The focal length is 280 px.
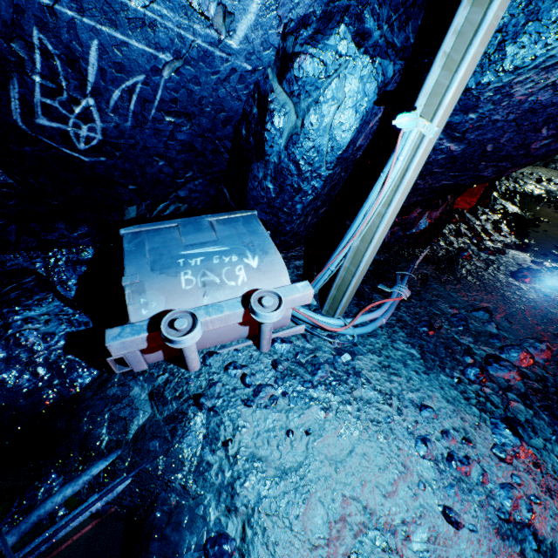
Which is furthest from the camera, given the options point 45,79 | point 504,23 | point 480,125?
point 480,125

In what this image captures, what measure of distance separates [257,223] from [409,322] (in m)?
2.05

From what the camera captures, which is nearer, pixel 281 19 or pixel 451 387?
pixel 281 19

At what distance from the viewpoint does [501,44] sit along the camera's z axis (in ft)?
5.43

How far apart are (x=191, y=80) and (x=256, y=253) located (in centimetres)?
139

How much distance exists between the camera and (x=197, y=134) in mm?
2518

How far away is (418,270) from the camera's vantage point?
13.8 ft

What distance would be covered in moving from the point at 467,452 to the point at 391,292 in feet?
6.28

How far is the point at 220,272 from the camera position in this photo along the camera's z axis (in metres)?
2.36

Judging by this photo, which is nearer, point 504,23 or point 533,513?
point 504,23

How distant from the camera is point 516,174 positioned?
399 inches

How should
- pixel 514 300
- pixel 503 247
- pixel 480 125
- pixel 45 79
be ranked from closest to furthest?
pixel 45 79 < pixel 480 125 < pixel 514 300 < pixel 503 247

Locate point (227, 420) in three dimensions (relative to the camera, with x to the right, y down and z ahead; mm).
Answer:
(-387, 1057, 2082)

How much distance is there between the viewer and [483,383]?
2.65 meters

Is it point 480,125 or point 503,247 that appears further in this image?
point 503,247

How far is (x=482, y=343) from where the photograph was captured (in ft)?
10.2

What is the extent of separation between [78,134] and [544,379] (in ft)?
16.0

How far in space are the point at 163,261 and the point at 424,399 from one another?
8.37 ft

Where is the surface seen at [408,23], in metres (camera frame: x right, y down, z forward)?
(0.90, -1.77, 1.93)

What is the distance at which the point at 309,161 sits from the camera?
2.46 metres

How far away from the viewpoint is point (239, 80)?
213 centimetres

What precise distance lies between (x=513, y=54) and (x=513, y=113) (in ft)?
1.92

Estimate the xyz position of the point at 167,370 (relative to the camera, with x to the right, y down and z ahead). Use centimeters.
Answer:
(-93, 76, 234)
